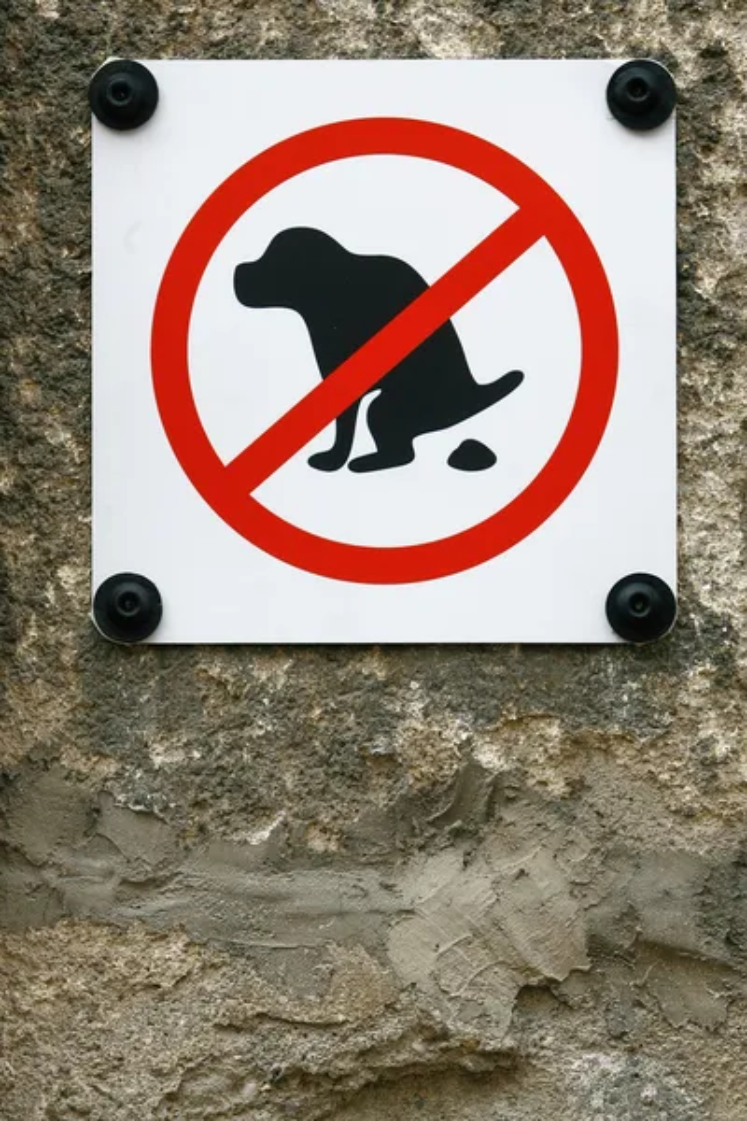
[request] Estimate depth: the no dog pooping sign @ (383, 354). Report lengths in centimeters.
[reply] I'd estimate 71.6 cm.
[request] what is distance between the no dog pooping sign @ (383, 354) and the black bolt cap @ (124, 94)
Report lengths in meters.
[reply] About 0.126 m apart.
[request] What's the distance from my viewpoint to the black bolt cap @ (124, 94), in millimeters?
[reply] Close to 716 mm.
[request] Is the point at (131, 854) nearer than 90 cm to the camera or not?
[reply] Yes
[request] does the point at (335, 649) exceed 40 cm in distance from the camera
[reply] Yes
